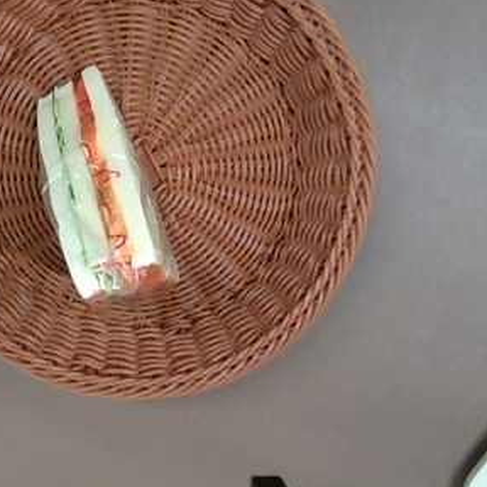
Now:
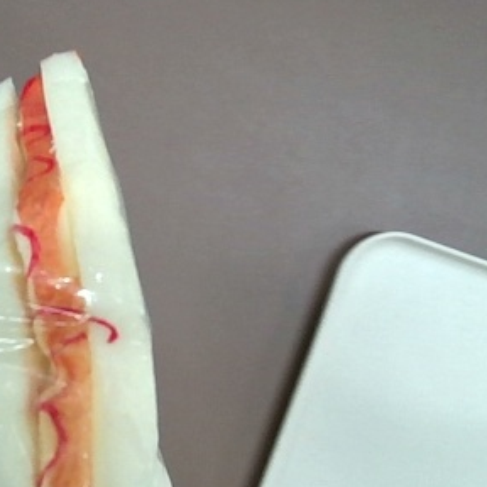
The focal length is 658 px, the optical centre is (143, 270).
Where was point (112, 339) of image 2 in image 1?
moved
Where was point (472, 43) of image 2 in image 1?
out of view
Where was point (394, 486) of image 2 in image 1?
out of view
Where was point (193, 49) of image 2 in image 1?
out of view
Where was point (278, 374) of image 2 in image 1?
out of view
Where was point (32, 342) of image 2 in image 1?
out of view
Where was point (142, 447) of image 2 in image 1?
moved
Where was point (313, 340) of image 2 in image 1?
out of view
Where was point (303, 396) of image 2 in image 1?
out of view
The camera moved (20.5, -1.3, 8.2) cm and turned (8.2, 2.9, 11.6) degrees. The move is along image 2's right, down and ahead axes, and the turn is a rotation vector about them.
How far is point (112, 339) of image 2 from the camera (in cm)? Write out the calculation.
In image 1: it moved, so can't triangulate
Estimated depth ≈ 13.7 cm
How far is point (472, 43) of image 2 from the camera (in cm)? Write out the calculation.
In image 1: out of view, so can't triangulate
Estimated depth ≈ 38.5 cm
